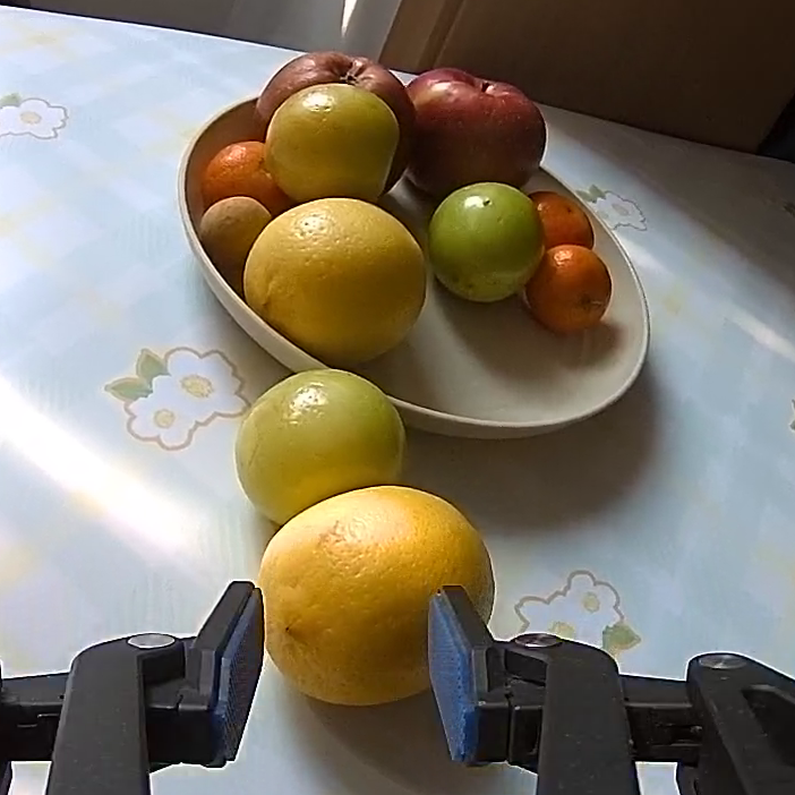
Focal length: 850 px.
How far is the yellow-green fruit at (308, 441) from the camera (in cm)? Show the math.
Actual size ~ 4.7 cm
Edges: (236, 469), (396, 409)
Size in pixels = sqrt((396 - 236)**2 + (469 - 409)**2) = 171 px
Distance = focal length * actual size / size in pixels = 850 * 4.7 / 171 = 23.4 cm
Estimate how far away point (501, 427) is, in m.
0.267
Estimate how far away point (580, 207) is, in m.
0.374
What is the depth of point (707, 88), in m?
0.560
